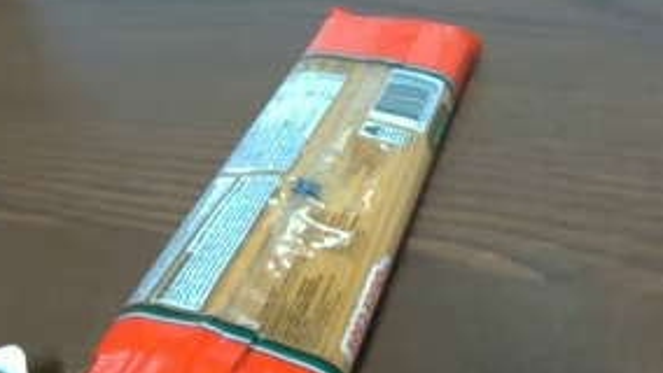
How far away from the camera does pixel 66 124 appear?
437 millimetres

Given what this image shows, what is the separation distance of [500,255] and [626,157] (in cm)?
8.9

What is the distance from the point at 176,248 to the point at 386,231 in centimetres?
8.1

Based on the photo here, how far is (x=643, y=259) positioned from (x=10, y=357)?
238mm

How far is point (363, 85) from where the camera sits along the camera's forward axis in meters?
0.376

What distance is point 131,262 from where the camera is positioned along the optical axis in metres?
0.338

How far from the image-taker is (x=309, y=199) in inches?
12.30

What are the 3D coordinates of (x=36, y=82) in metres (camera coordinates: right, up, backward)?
(-0.176, 0.062, -0.482)

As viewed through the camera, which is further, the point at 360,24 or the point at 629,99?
the point at 360,24

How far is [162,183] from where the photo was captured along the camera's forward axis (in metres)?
0.382

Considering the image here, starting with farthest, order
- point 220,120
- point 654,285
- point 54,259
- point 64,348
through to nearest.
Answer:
point 220,120, point 54,259, point 64,348, point 654,285

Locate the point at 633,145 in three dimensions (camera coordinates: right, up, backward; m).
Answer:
(0.145, 0.020, -0.350)

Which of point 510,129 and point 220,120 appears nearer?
point 510,129

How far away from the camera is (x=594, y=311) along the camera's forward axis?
10.86 inches

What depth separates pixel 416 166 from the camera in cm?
33.8

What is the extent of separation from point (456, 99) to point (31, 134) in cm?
23.2

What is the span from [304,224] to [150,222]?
3.59 inches

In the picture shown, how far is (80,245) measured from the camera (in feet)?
1.154

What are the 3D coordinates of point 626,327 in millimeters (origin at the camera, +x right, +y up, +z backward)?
(109, -52, -267)

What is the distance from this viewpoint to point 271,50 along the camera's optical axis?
476 millimetres

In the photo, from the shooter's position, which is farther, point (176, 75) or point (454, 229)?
point (176, 75)

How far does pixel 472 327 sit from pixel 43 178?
23.6 cm

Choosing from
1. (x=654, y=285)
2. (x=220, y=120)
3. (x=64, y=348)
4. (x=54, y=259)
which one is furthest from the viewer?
(x=220, y=120)
